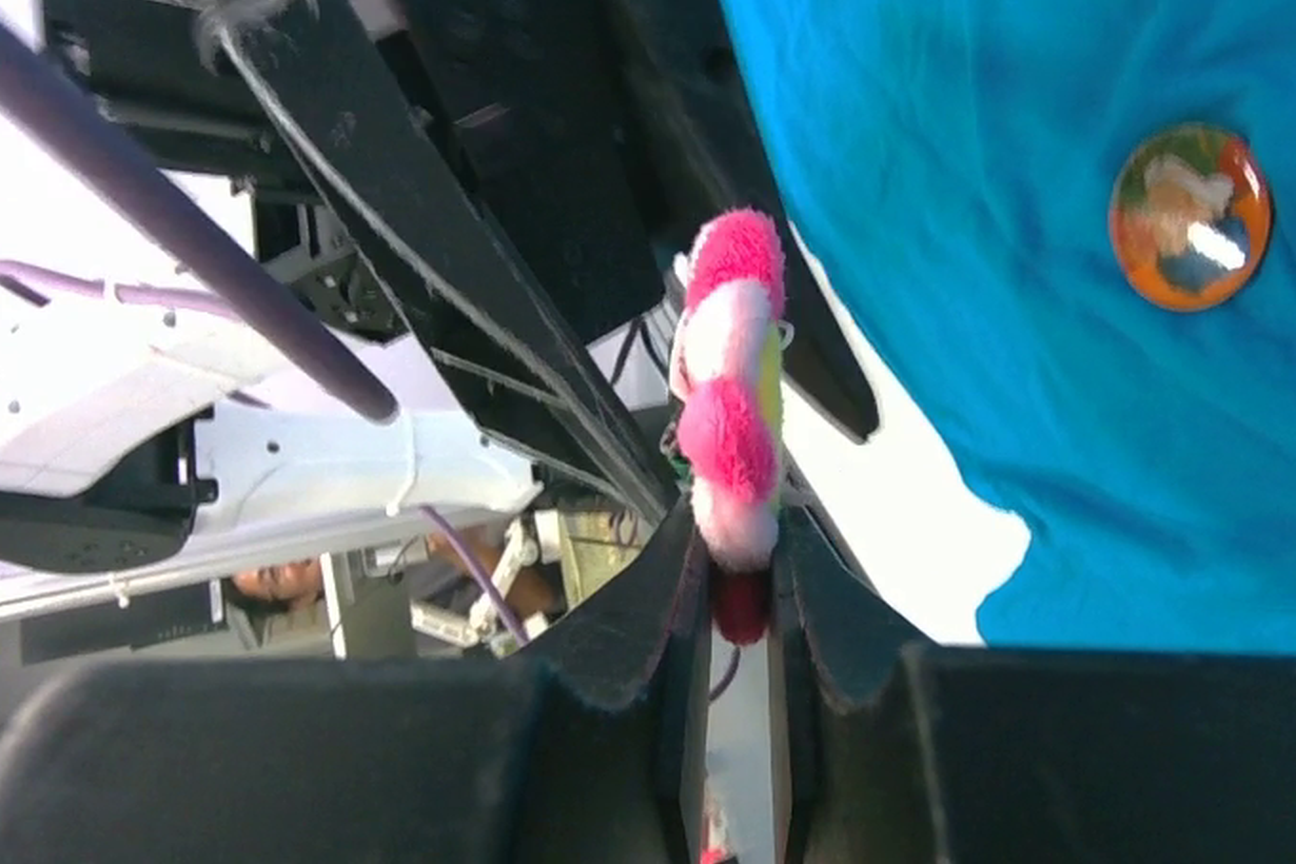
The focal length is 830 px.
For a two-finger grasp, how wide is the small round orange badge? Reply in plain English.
The small round orange badge measures 4.0 centimetres across.
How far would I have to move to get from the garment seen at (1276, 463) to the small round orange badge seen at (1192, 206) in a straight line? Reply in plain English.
distance from the garment seen at (1276, 463) to the small round orange badge seen at (1192, 206) is roughly 6.2 centimetres
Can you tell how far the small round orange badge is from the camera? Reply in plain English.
The distance between the lens and the small round orange badge is 19.2 centimetres.
